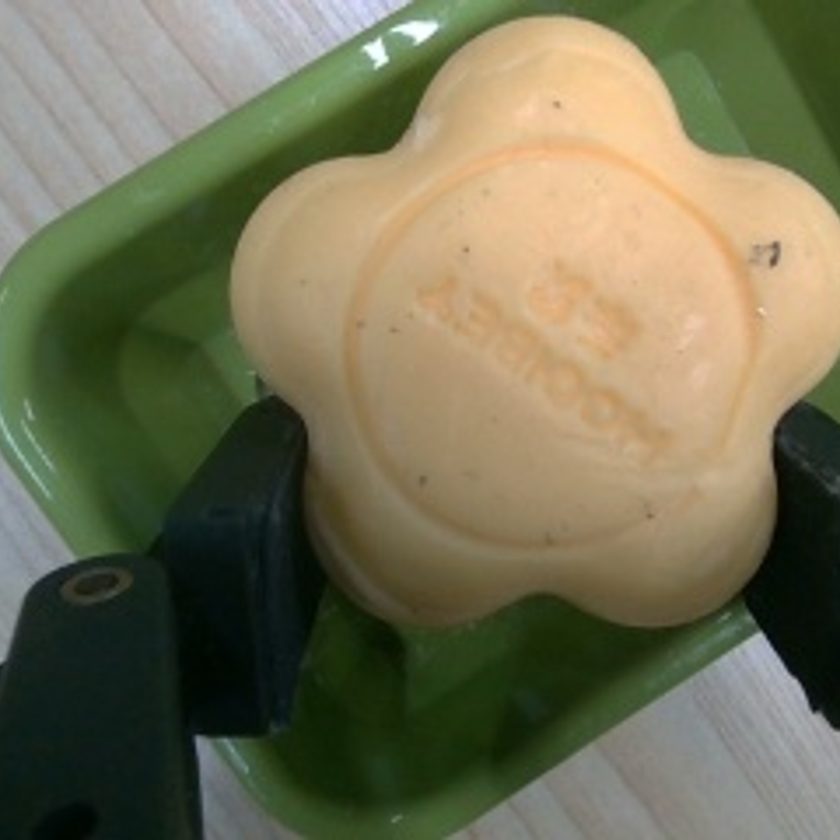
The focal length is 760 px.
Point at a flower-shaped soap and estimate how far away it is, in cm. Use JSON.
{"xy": [540, 292], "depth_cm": 6.3}
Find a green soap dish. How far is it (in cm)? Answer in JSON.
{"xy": [820, 85], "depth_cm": 10.0}
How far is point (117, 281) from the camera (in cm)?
9.4
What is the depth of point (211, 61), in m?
0.120
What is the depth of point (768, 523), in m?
0.076
